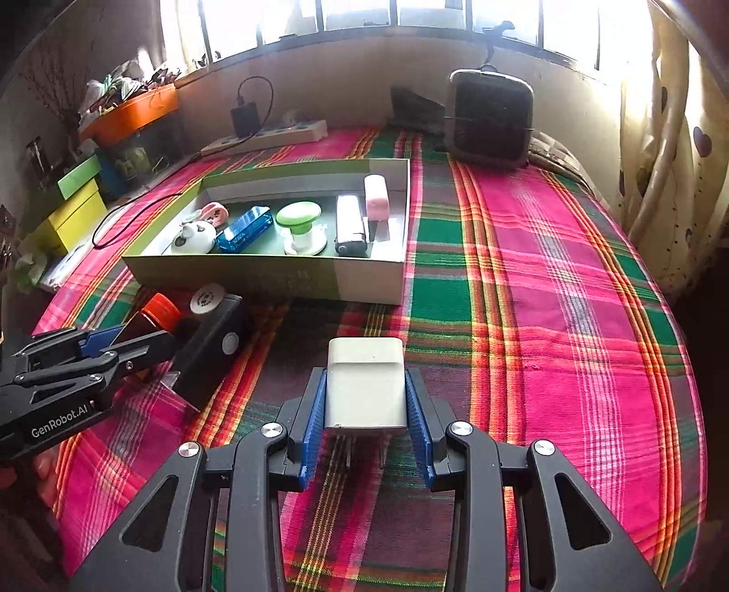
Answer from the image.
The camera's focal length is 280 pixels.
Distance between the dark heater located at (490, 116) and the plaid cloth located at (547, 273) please 227 mm
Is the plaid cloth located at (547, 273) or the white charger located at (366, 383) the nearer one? the white charger
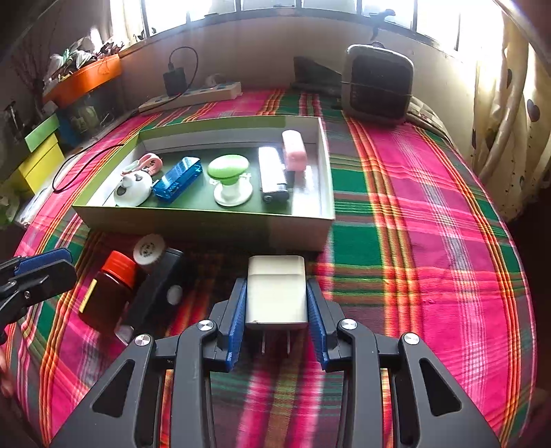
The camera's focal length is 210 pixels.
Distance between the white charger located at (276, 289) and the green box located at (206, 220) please 62 mm
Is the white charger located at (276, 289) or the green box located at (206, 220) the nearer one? the white charger
